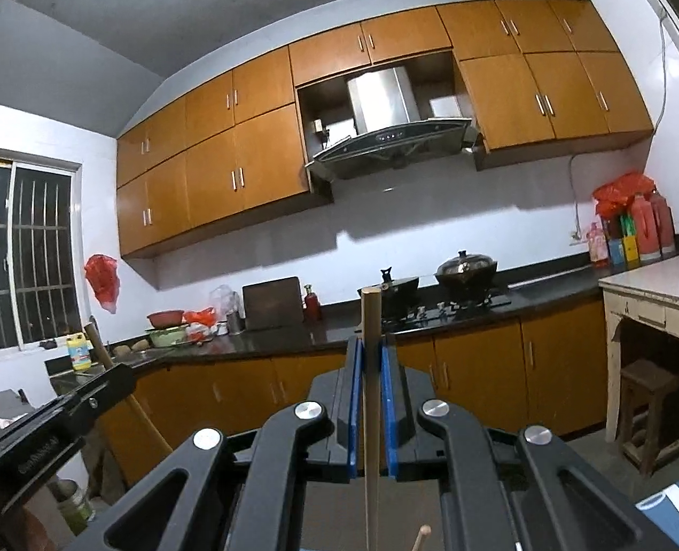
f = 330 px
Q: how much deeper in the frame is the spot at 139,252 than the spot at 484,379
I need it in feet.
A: Something like 2.9 ft.
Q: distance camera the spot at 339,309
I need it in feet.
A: Approximately 6.5 ft.
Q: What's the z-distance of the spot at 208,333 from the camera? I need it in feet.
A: It's about 7.0 ft away.
